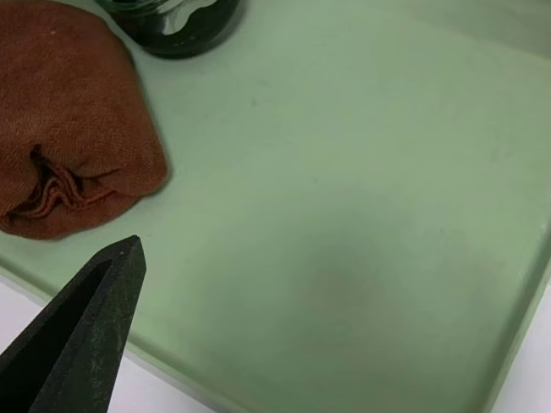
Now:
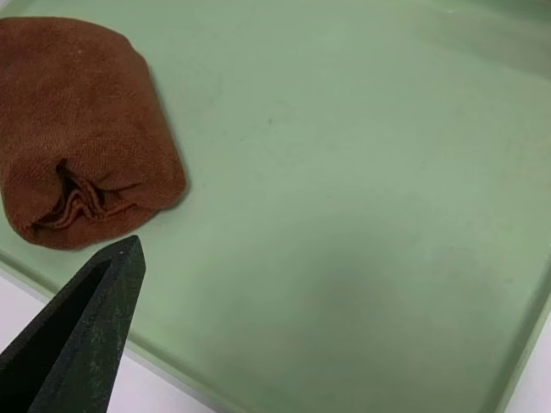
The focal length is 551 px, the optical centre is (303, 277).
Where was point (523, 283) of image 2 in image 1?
[514, 267]
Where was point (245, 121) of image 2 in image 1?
[228, 104]
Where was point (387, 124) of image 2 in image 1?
[373, 105]
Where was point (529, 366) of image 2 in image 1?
[521, 352]
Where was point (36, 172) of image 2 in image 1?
[9, 158]
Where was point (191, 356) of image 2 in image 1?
[176, 348]
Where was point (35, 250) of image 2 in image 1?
[13, 240]
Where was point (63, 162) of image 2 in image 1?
[37, 147]
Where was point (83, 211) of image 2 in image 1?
[61, 199]
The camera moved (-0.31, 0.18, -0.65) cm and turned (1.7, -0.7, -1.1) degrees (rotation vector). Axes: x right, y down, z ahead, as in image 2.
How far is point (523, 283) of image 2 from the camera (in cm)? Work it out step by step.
Match in image 1: (514, 267)
Lens distortion: small
Without the rotation = (514, 267) rotated by (-1.7, 0.7, 1.1) degrees = (522, 287)
Parallax in y = 287 - 283 = 4 px, too small to triangulate
Estimated depth: about 24.0 cm
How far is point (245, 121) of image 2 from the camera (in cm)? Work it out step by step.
Match in image 1: (228, 104)
Lens distortion: small
Without the rotation = (228, 104) rotated by (-1.7, 0.7, 1.1) degrees = (239, 121)
Parallax in x = 239 - 245 = -6 px, too small to triangulate
Estimated depth: about 30.2 cm
